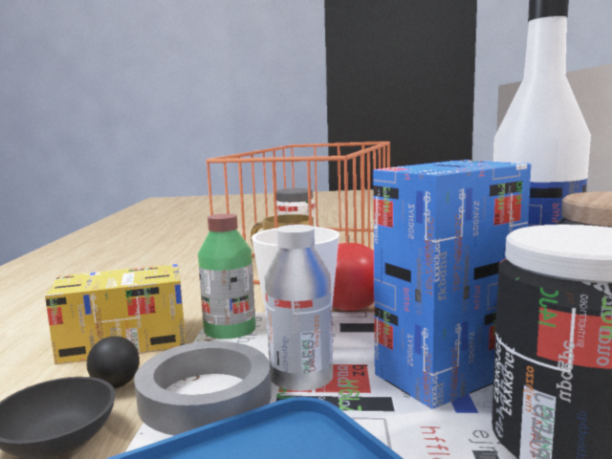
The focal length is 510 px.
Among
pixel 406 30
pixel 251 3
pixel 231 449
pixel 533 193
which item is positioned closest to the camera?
pixel 231 449

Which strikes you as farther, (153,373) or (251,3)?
(251,3)

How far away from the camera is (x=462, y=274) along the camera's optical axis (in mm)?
372

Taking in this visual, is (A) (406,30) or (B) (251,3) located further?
(B) (251,3)

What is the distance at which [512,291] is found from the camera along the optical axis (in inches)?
12.01

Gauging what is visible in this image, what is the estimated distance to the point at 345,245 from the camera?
0.57 m

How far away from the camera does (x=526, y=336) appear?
29.8 centimetres

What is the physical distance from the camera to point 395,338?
40.1 cm

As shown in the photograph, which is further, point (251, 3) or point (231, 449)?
point (251, 3)

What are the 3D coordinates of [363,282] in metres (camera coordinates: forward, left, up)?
(0.540, -0.060, -0.055)

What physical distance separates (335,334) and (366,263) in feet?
0.27

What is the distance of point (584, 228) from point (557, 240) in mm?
43

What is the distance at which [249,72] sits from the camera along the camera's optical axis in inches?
106.89

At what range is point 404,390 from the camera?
400 millimetres

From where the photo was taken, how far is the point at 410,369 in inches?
15.39

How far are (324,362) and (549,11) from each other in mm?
341

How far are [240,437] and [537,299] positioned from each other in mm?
205

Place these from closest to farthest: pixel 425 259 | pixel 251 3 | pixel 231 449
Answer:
1. pixel 231 449
2. pixel 425 259
3. pixel 251 3

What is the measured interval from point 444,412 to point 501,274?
0.393 feet

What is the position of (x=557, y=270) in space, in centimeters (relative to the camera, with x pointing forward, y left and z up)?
(28.2, -13.3, -2.2)

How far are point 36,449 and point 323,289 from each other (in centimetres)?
22.2

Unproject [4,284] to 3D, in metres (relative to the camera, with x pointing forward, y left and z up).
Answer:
(0.717, 0.438, -0.080)

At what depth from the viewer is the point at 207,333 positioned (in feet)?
1.69
